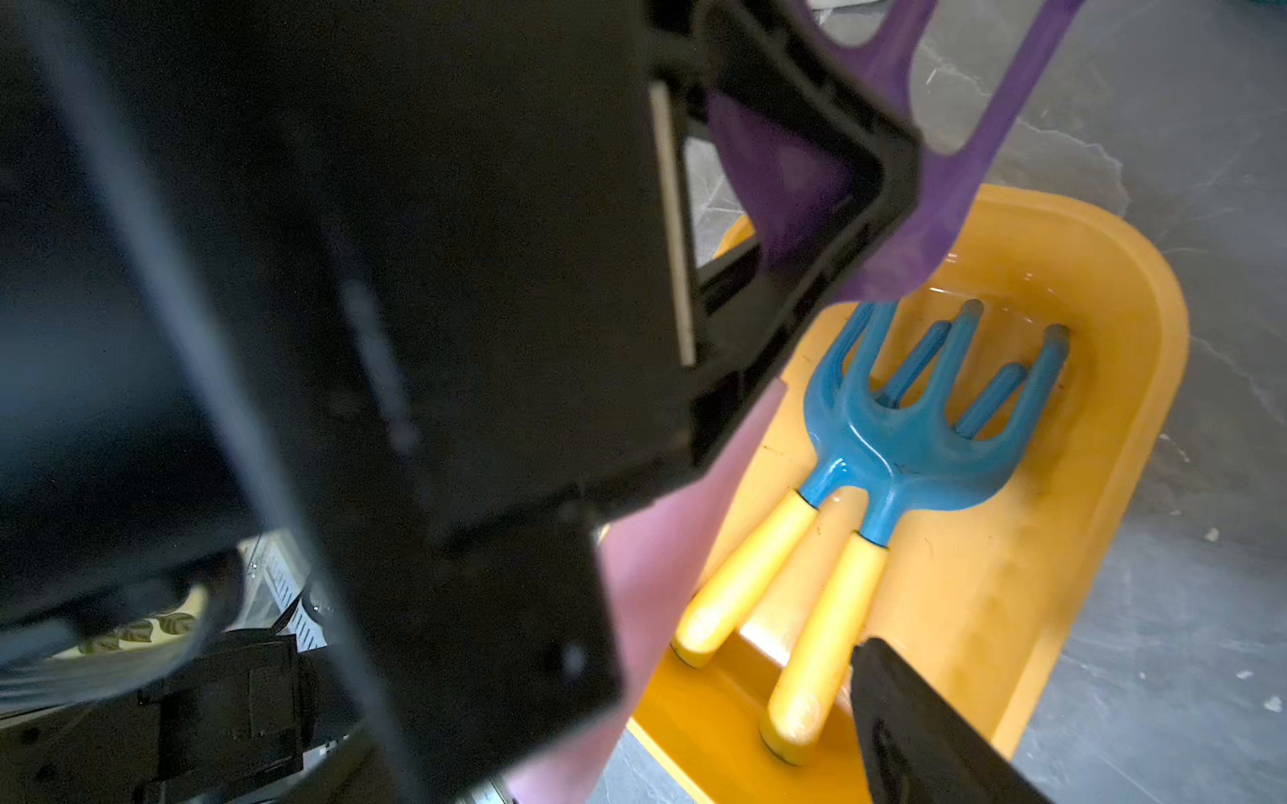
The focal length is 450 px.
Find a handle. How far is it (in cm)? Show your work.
Pixel: (739, 581)
Edges: (680, 657), (805, 501)
Apparent span = √((805 - 680)² + (657 - 501)²) = 200 px
True span ≈ 10.0 cm
Depth = focal length × true span / apparent span = 450 × 10.0 / 200 = 22.5 cm
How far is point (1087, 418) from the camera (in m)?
0.170
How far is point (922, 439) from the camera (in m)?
0.189
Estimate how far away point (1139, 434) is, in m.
0.137
